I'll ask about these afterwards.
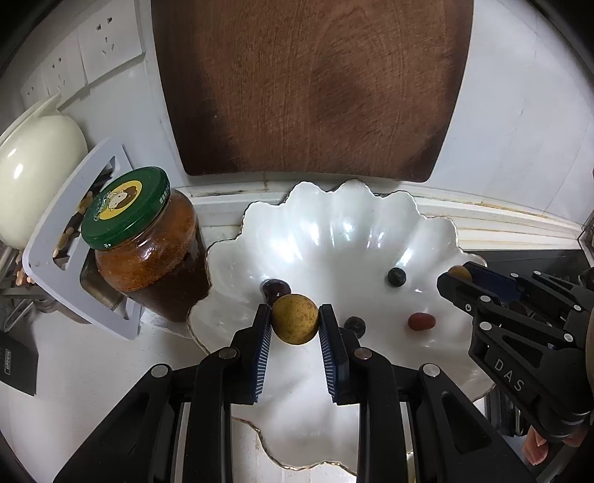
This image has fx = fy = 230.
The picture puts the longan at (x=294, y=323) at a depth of 10.6 centimetres.
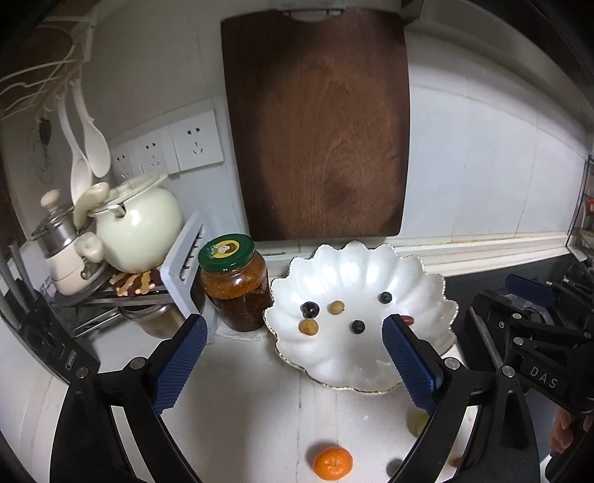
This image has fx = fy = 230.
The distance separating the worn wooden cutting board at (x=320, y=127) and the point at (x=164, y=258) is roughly 30.1 centimetres.
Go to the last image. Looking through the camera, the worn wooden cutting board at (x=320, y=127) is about 28.6 centimetres away.
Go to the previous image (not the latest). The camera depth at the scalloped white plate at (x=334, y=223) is 26.2 centimetres.
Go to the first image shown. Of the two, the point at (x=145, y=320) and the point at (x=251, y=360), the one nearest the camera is the point at (x=251, y=360).
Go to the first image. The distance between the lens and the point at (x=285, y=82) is 14.5 centimetres.
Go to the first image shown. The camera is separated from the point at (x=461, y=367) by 15.3 centimetres.
